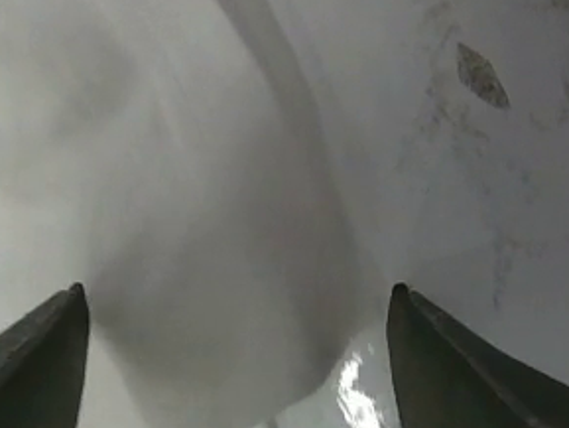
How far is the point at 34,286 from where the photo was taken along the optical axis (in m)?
0.164

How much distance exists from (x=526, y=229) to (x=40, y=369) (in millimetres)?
89

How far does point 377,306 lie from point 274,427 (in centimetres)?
3.7

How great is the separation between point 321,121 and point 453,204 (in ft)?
0.100

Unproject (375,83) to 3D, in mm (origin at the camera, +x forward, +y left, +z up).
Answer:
(149, -17, 25)

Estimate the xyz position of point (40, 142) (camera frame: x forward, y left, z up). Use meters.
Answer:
(0.158, 0.051, 0.015)

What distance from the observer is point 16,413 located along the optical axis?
0.095 metres

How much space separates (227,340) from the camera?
0.162 m

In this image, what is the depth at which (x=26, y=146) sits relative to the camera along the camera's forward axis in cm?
15.8

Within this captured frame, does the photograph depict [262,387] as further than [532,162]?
Yes

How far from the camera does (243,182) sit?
0.513 ft

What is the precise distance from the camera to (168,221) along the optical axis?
0.158m

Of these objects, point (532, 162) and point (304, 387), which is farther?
point (304, 387)

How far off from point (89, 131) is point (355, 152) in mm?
55

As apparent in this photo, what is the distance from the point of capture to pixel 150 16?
15.6 cm

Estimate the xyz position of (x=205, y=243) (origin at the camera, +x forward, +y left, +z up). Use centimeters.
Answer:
(15.8, 1.6, -0.6)

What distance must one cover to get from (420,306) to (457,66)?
45mm

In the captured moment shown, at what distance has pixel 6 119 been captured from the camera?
0.157 m

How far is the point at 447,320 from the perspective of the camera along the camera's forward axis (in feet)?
0.417

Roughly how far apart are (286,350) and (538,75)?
2.86 inches
